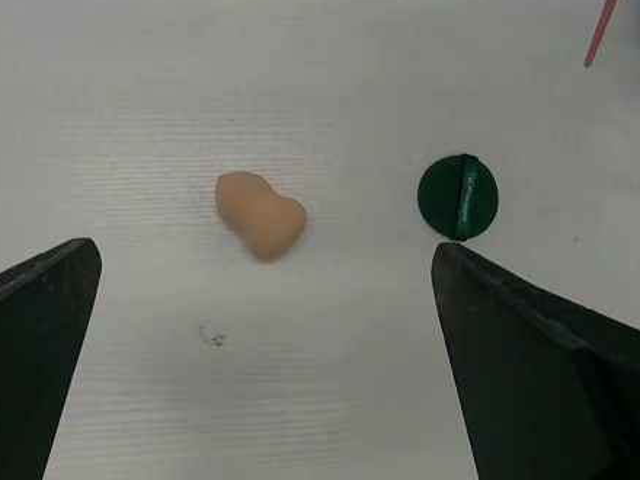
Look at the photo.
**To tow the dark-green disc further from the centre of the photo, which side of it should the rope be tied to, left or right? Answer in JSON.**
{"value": "right"}

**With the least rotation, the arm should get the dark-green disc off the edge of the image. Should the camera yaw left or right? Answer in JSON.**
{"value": "left"}

